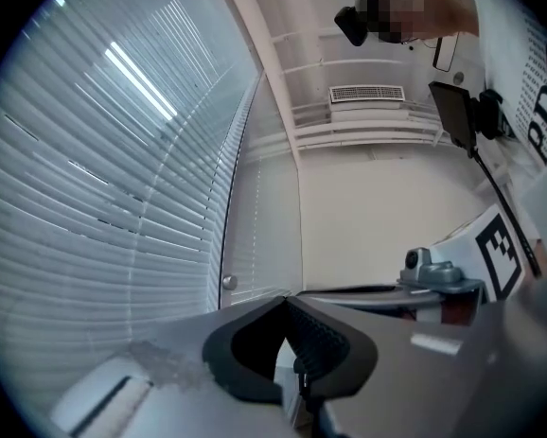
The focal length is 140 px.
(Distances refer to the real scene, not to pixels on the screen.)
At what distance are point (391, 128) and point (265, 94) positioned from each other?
169.5cm

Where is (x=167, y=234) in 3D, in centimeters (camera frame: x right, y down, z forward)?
(-16.3, 2.3, 19.3)

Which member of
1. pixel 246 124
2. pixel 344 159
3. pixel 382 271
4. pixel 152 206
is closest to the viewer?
pixel 152 206

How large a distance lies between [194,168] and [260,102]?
0.597 m

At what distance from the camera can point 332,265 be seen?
55.65 inches

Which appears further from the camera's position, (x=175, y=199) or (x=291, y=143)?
(x=291, y=143)

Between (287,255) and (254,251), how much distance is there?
1.472 feet

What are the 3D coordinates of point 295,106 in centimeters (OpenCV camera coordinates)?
(28.8, -156.0, 166.4)

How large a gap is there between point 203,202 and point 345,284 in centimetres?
158.1

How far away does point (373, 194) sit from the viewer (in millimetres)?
1549

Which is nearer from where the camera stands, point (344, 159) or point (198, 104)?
point (198, 104)

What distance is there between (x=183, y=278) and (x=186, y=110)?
315 mm

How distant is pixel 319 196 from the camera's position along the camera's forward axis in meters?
1.689

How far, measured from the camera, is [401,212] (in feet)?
4.573

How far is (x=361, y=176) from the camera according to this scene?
1.665 metres

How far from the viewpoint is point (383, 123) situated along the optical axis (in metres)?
1.239

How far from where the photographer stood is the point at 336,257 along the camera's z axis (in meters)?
1.426

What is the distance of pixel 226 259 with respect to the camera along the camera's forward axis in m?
0.271

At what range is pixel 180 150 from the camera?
219mm

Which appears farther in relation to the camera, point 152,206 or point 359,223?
point 359,223

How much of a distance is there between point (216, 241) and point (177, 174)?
147 mm

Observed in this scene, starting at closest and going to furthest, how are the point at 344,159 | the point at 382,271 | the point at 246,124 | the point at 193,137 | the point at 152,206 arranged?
the point at 152,206
the point at 193,137
the point at 246,124
the point at 382,271
the point at 344,159

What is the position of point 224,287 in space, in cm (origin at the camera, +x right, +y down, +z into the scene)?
(-9.5, 13.1, 25.3)
